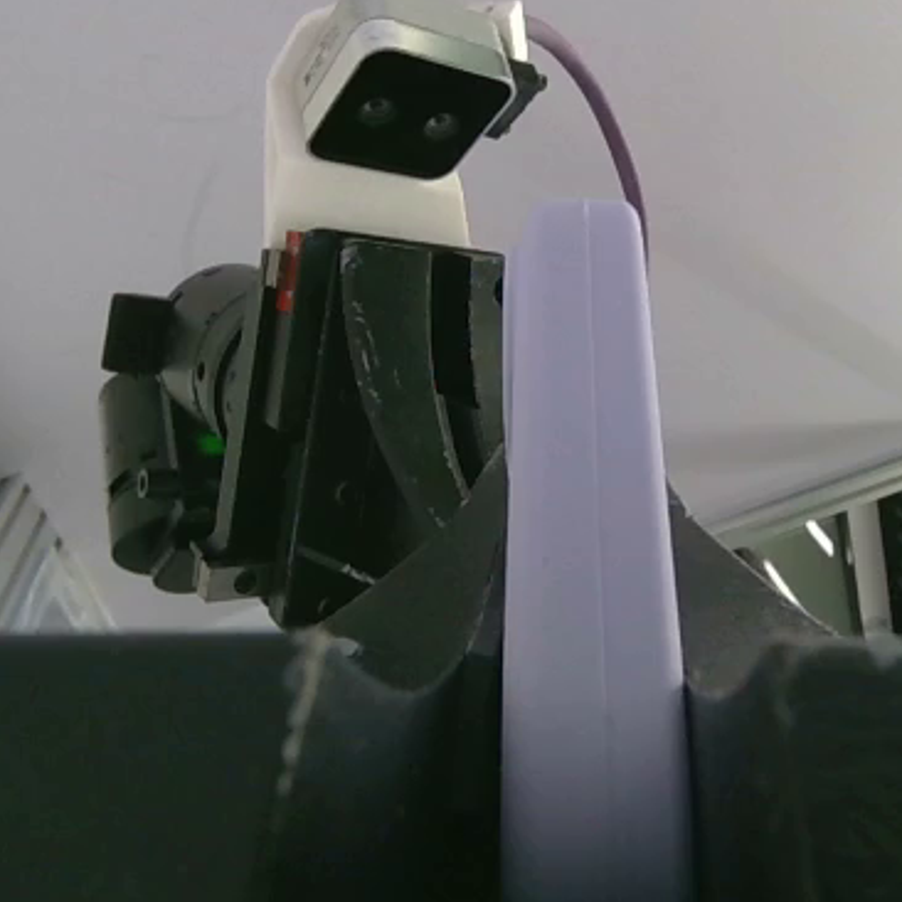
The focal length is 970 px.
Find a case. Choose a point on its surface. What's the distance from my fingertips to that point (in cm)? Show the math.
Where the fingertips would meet: pixel (578, 457), depth ≈ 14.9 cm
Case: pixel (587, 555), depth ≈ 7.9 cm
Ahead = object depth - fingertip depth = 7.9 - 14.9 = -7.0 cm
Right of the fingertips ≈ 0.2 cm
Down from the fingertips ≈ 0.0 cm
Total distance = √(ahead² + right² + down²) = √((-7.0)² + 0.2² + 0.0²) = 7.0 cm
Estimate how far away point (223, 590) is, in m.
0.24
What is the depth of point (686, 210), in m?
0.84
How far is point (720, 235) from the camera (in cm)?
85.2
